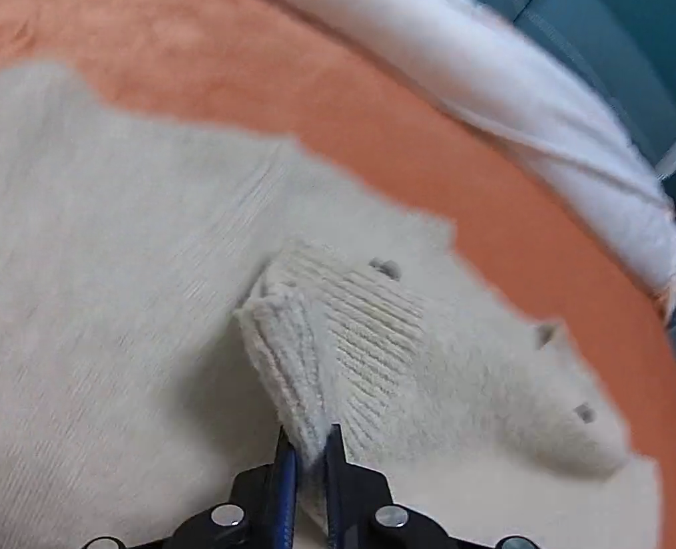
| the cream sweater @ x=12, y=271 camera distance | 10.6 cm |
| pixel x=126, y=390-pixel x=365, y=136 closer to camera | Pixel x=126, y=390 |
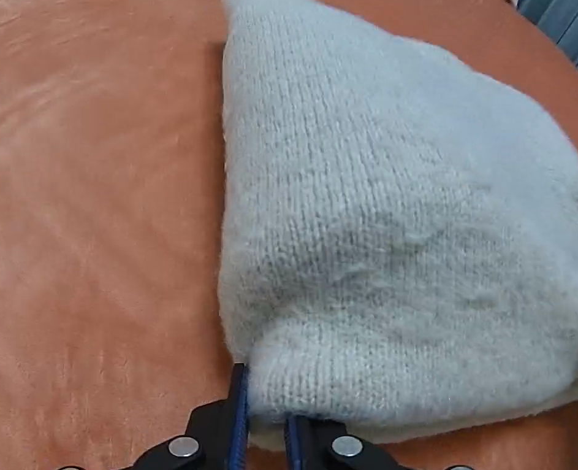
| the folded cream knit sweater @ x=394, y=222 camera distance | 11.4 cm |
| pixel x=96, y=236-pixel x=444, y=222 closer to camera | Pixel x=444, y=222 |
